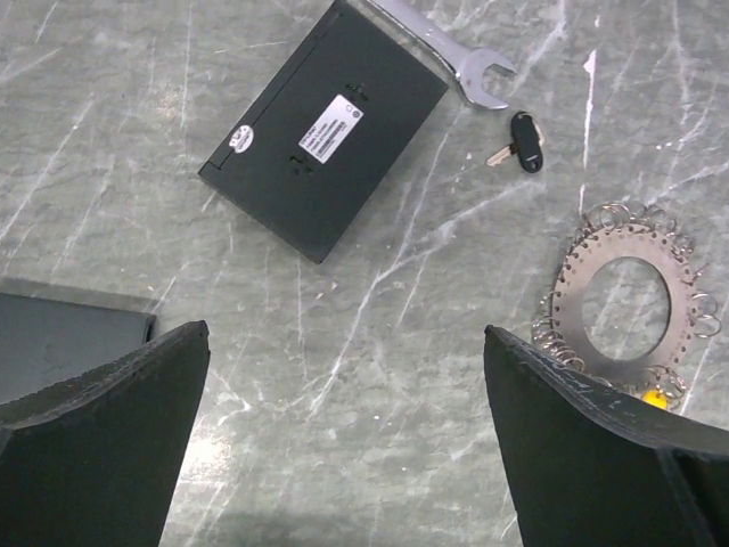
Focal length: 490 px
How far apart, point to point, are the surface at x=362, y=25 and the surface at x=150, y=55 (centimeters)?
Roughly 14.8 centimeters.
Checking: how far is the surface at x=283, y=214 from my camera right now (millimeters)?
Maybe 329 millimeters.
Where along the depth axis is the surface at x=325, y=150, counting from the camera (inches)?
13.2 inches.
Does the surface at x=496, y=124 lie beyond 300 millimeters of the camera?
Yes
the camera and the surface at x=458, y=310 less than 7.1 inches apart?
No
